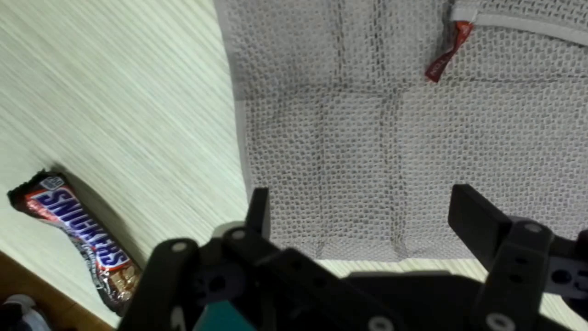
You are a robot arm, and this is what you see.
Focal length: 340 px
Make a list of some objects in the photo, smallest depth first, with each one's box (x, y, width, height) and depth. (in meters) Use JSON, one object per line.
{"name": "Snickers candy bar", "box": [8, 171, 132, 145], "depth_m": 0.234}
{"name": "gray mesh bag", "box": [217, 0, 371, 261], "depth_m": 0.236}

